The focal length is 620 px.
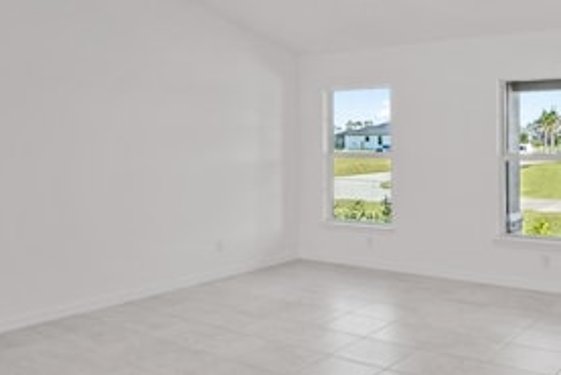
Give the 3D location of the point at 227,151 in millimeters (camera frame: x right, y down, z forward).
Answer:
(-496, -365, 6058)

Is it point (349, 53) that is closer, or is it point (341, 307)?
point (341, 307)

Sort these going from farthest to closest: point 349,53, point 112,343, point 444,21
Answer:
1. point 349,53
2. point 444,21
3. point 112,343

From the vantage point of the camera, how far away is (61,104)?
15.6 feet

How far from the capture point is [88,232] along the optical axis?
498 centimetres

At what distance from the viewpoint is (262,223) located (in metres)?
6.49

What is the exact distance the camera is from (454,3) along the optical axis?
15.6ft

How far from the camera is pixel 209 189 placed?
5.90 meters

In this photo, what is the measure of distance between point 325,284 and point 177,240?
1389 mm

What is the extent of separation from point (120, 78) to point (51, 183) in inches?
40.2

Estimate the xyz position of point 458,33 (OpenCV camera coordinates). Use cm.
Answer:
(163, -140, 541)

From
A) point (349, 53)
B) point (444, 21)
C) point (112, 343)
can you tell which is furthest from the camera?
point (349, 53)

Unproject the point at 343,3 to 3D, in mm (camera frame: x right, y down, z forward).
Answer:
(547, -1585, 5175)

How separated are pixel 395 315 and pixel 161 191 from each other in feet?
7.50

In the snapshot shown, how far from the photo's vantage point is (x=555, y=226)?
521 centimetres

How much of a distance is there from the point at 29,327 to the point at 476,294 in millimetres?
3456

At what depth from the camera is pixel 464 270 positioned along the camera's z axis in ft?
18.5

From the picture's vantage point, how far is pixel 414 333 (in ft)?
13.6

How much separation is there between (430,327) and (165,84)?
9.92 feet

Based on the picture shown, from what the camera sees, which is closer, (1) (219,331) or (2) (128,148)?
(1) (219,331)

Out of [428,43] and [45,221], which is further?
[428,43]

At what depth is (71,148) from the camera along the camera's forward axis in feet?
15.9

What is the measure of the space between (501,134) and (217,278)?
116 inches
